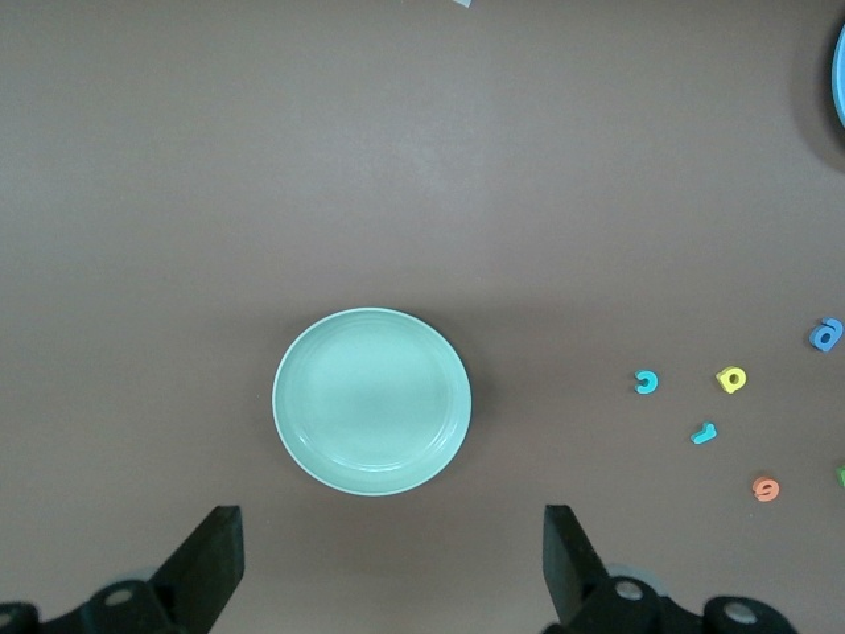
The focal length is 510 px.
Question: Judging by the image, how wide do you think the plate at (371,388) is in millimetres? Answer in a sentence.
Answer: Measured across, the plate at (371,388) comes to 198 mm.

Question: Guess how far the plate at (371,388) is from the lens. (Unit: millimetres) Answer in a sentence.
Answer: The camera's distance to the plate at (371,388) comes out to 529 mm.

